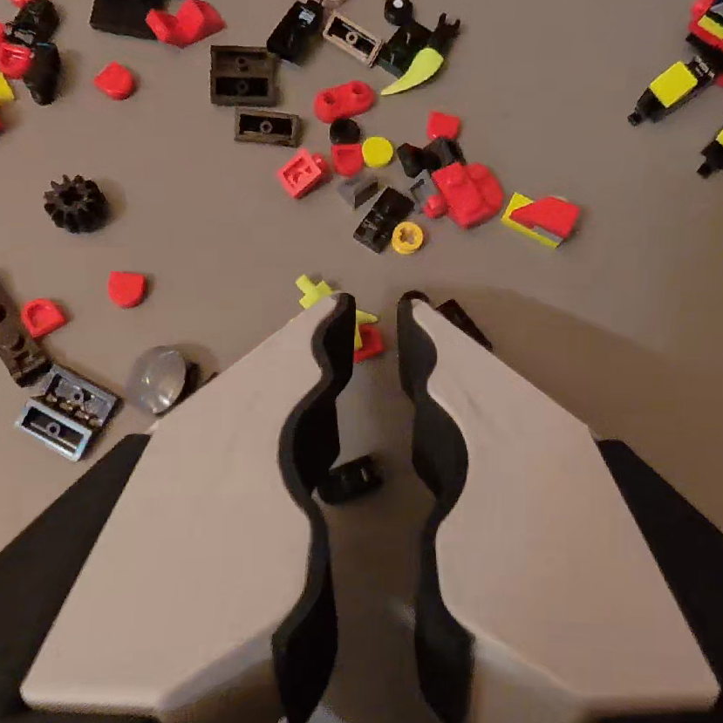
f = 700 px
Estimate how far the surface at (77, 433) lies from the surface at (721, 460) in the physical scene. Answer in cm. 15.3
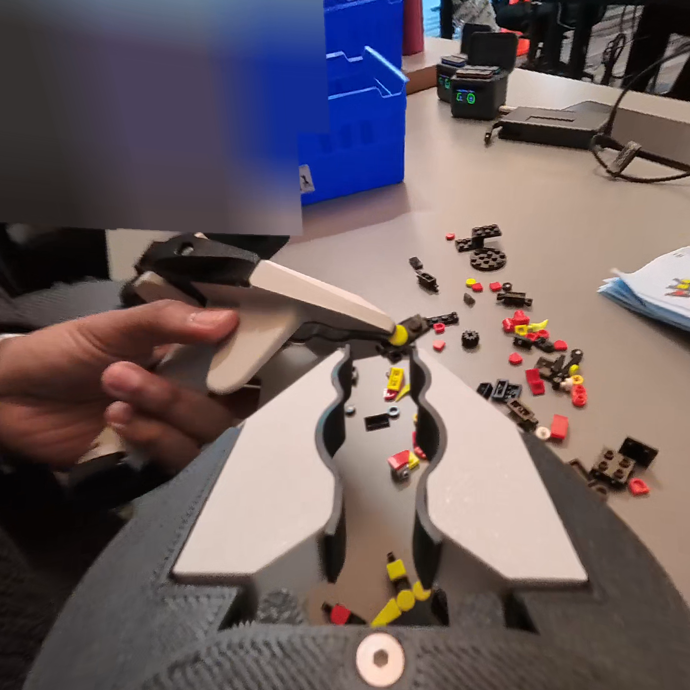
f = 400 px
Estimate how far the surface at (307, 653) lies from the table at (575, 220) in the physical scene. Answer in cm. 43.7
